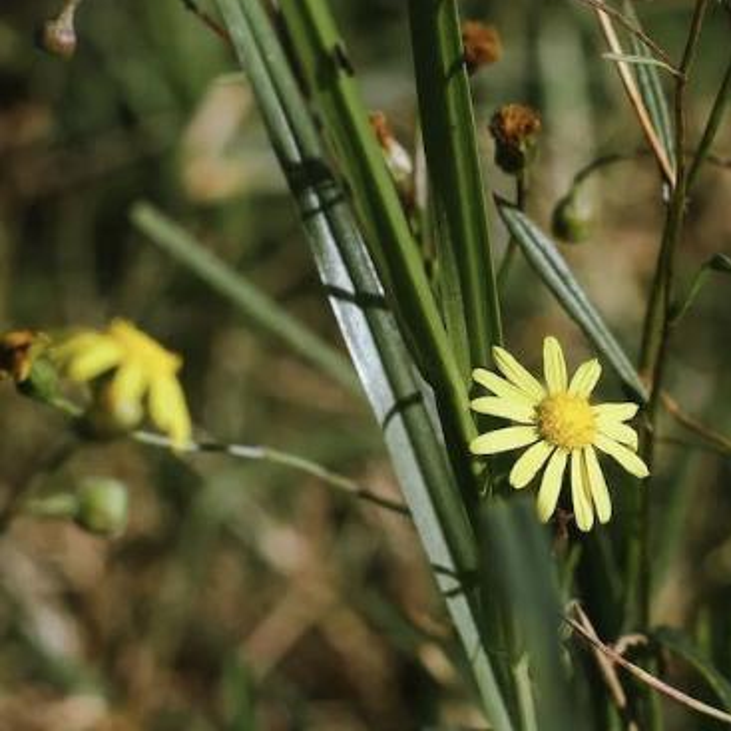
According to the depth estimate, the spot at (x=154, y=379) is 30.1 cm from the camera.
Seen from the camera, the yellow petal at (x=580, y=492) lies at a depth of 28.3 cm.
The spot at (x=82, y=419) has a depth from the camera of 29.6 cm.
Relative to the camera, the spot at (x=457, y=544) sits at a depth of 28.4 cm.
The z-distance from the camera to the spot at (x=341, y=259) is 28.7 cm.
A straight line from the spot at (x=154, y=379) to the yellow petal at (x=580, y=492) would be 6.0 cm long.
